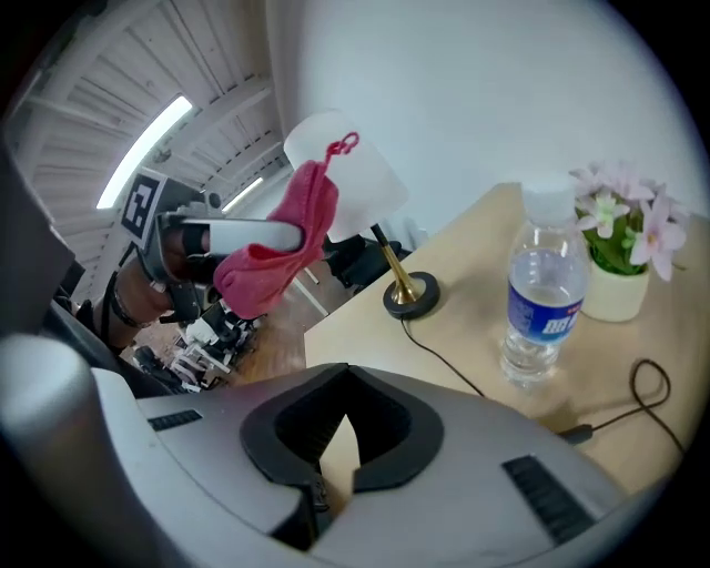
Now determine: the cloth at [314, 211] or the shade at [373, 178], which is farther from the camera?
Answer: shade
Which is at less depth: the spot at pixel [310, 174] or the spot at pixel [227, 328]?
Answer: spot at pixel [310, 174]
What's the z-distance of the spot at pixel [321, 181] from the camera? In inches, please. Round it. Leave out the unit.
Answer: 5
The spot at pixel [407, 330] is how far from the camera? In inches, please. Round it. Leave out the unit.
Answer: 12
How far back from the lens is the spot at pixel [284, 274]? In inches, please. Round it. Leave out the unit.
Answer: 5
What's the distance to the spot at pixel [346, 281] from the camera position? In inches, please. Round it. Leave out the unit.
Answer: 53
